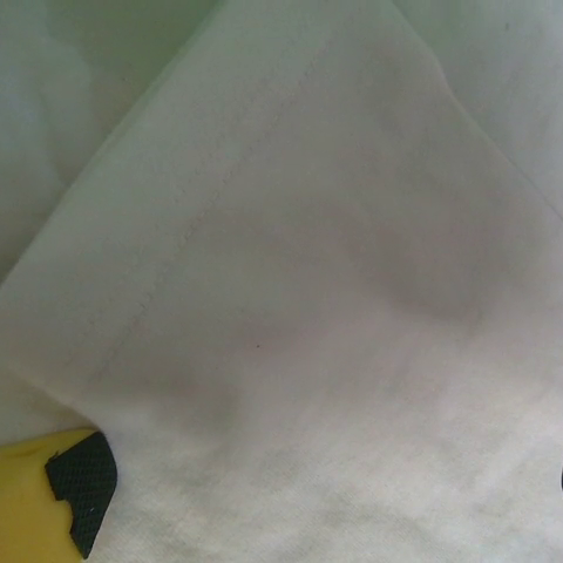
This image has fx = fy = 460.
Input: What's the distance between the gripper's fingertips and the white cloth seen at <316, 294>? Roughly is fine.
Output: Roughly 0.03 meters
